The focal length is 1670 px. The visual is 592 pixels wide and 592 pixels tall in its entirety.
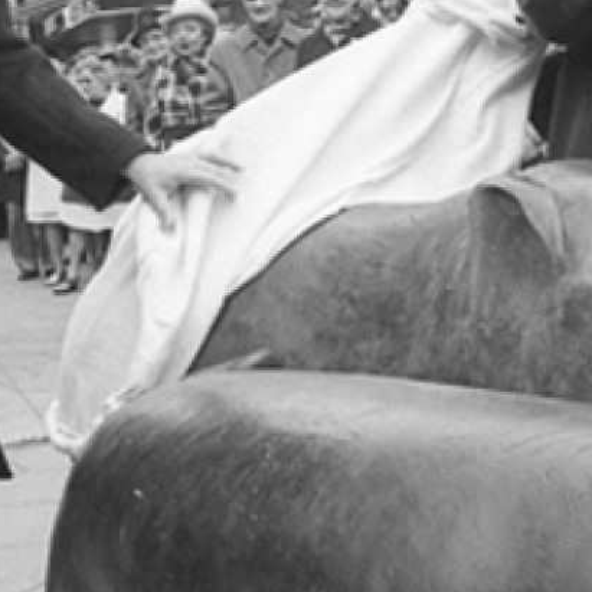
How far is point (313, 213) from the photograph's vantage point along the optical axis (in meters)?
2.61

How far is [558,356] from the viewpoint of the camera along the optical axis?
2.08 metres

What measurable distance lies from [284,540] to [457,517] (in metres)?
0.25

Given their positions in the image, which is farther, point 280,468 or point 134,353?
point 134,353

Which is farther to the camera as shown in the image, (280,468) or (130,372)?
(130,372)

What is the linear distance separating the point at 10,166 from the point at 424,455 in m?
13.8

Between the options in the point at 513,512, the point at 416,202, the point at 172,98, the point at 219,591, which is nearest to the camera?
the point at 513,512

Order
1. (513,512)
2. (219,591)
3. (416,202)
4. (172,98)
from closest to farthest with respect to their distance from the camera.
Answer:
1. (513,512)
2. (219,591)
3. (416,202)
4. (172,98)

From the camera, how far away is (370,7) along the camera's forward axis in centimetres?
785

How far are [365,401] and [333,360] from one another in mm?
463

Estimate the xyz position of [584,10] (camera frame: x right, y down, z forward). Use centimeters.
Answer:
(47, -46, 269)

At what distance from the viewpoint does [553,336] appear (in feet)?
6.86

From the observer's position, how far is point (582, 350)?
2.06m

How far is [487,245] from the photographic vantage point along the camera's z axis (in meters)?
2.19

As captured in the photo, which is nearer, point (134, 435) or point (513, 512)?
point (513, 512)

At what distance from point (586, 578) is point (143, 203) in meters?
1.41

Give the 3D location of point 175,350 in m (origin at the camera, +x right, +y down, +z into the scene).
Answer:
(-0.19, 0.08, 2.62)

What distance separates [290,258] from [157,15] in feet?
44.2

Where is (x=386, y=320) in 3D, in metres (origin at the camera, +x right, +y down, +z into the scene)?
(0.13, 0.04, 2.39)

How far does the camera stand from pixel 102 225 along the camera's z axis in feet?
38.6

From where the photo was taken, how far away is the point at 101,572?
2.28 m

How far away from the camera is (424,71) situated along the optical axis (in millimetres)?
2719

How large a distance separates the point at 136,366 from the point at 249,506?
0.72 metres
